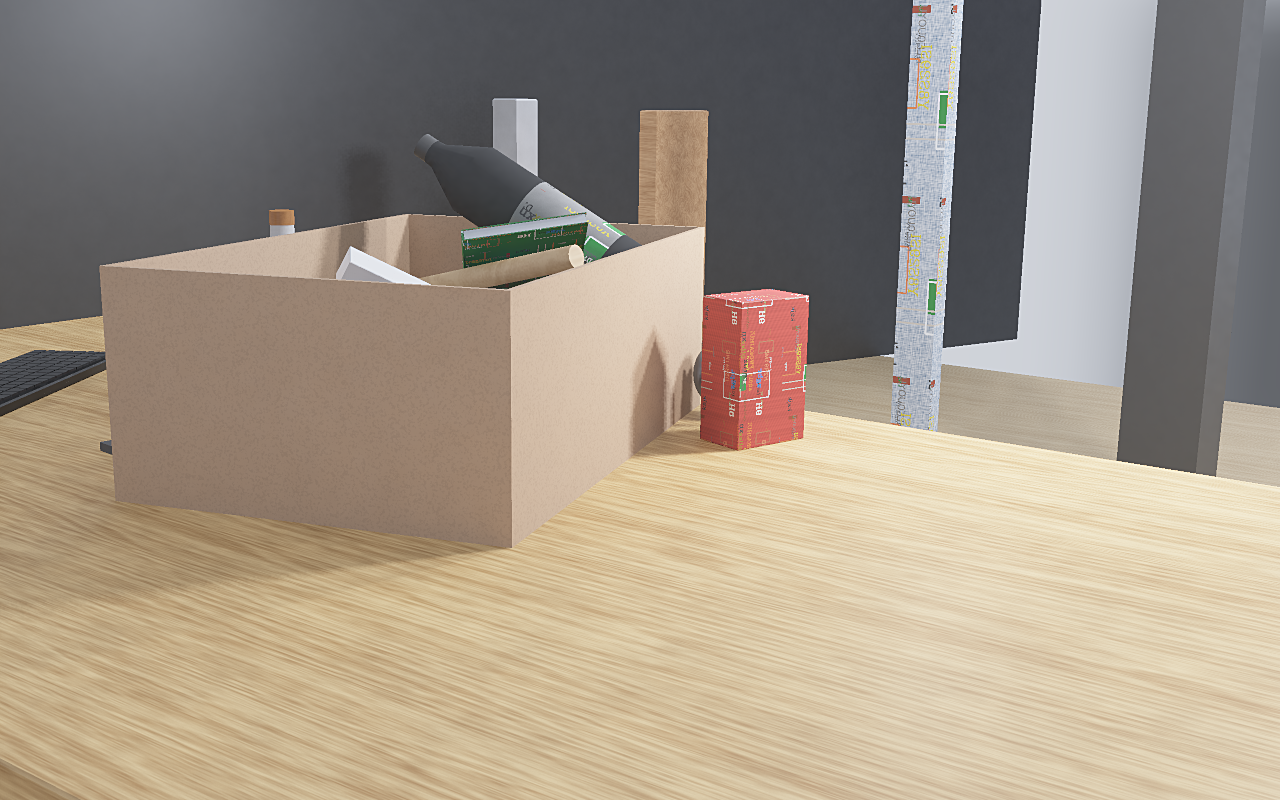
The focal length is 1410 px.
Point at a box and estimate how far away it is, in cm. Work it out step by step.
Position in the image: (753, 368)
Endpoints: (751, 447), (756, 290)
Size in the image = √((756 − 751)² + (447 − 290)²) = 157 px
True size ≈ 17.1 cm
Distance from the camera = focal length × true size ÷ size in the image = 1410 × 17.1 ÷ 157 = 153.6 cm
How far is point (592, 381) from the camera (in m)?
1.358
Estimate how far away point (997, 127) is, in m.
6.402
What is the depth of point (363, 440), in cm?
121.8
